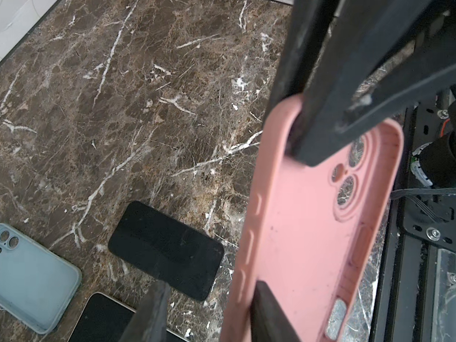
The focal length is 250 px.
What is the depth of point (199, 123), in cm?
40.3
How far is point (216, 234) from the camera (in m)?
0.34
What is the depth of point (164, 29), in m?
0.49
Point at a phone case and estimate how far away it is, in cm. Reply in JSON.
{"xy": [12, 269], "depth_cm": 32.9}
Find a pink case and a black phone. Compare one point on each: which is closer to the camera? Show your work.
Pink case: at (308, 239), depth ≈ 10.2 cm
Black phone: at (173, 252), depth ≈ 32.0 cm
Comparison: 10.2 < 32.0
Closer to the camera: pink case
